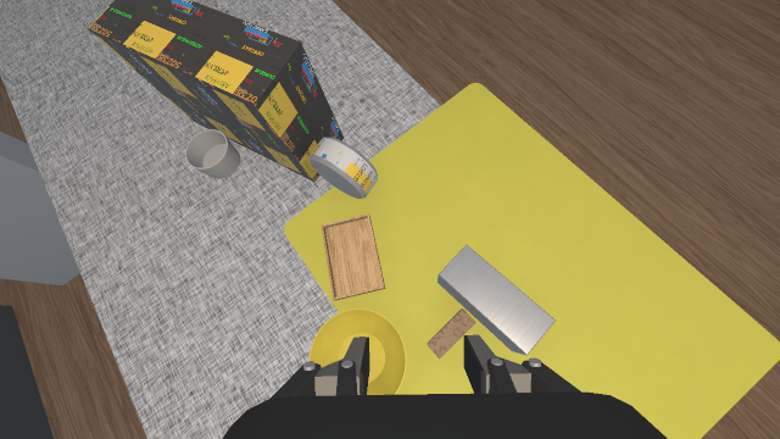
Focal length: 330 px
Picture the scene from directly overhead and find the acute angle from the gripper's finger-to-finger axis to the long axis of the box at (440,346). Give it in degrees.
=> 41 deg
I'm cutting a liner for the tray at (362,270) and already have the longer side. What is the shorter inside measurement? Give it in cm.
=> 5.8 centimetres
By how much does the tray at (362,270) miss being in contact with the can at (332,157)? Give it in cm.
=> 2.0 centimetres
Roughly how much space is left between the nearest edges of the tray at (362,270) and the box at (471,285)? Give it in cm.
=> 6.3 centimetres
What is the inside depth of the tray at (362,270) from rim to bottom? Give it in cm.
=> 0.8 centimetres
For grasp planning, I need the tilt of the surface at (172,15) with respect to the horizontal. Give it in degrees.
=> 0 deg
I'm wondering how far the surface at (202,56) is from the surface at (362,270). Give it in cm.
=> 28.2 centimetres
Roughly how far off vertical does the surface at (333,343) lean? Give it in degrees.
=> 47 deg
